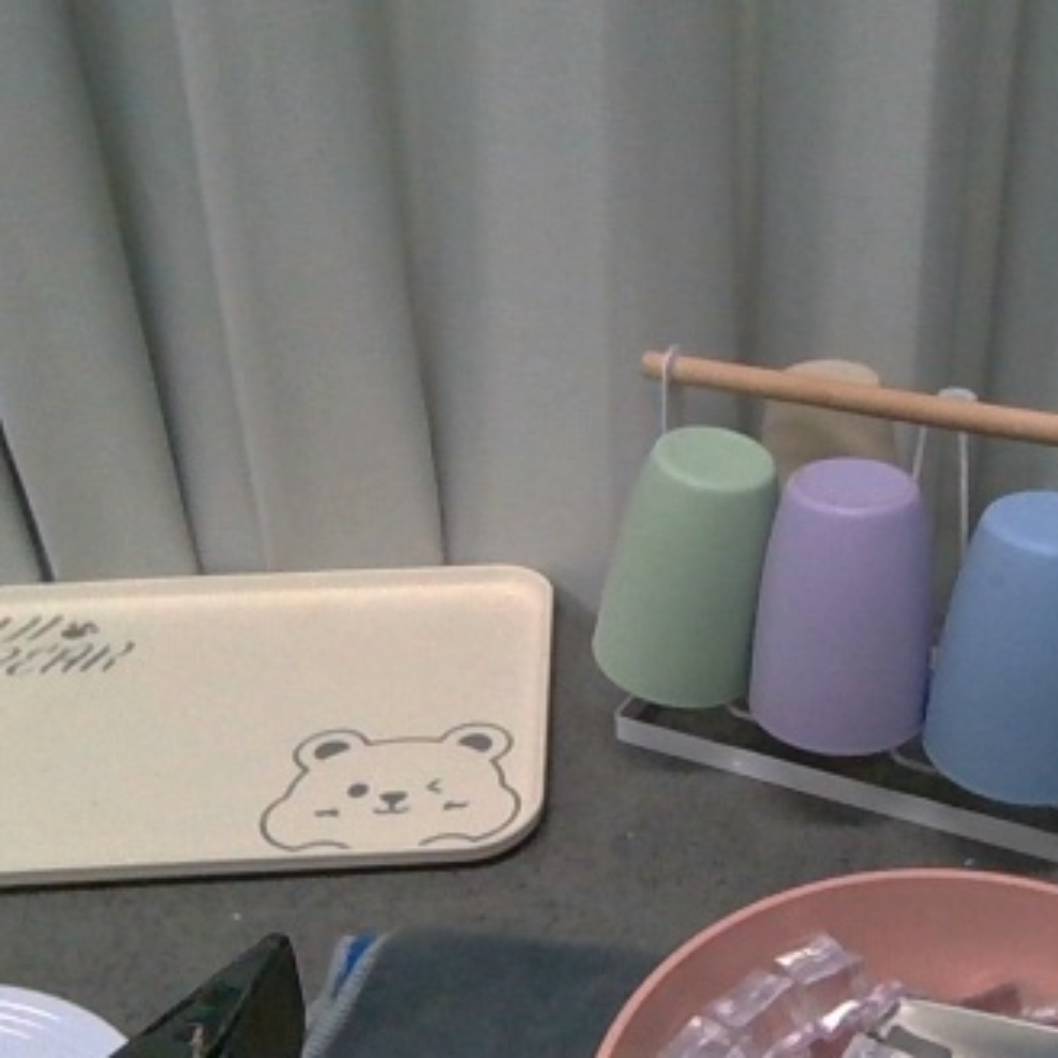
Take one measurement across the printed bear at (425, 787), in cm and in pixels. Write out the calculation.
Actual size: about 10.4 cm
Edges: (286, 794), (507, 784)
Apparent size = sqrt((507 - 286)^2 + (794 - 784)^2) = 221 px
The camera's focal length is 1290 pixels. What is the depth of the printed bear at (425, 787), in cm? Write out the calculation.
Distance from the camera = focal length * actual size / apparent size = 1290 * 10.4 / 221 = 60.7 cm
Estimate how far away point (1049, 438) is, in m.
0.53
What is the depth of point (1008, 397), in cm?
73.7
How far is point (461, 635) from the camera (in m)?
0.73
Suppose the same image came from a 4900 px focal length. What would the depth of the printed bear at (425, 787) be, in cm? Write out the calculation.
Distance from the camera = focal length * actual size / apparent size = 4900 * 10.4 / 221 = 230.6 cm
